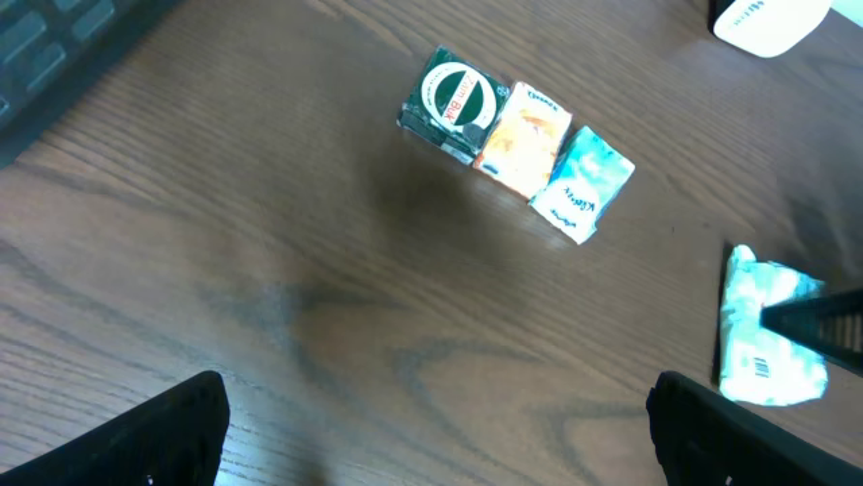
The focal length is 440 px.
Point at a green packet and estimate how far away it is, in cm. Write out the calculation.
Pixel: (451, 108)
Opposite edges: (432, 142), (477, 68)
Apparent span = √((477 − 432)² + (142 − 68)²) = 87 px
True span ≈ 6.4 cm
Distance from the camera = focal length × true span ÷ apparent span = 440 × 6.4 ÷ 87 = 32.4 cm
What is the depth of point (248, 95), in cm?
29.0
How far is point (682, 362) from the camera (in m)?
0.342
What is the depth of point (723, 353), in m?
0.349
